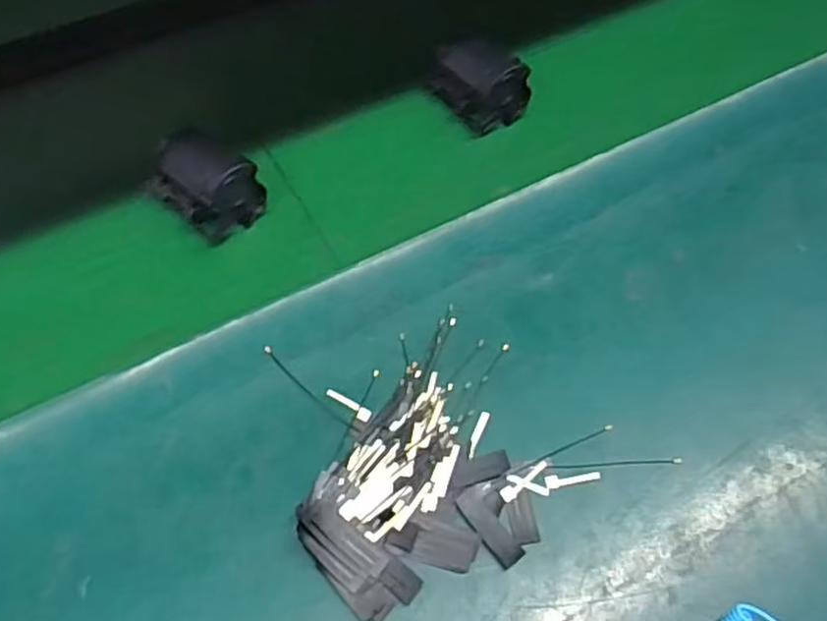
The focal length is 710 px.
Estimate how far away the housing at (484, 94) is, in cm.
51.4
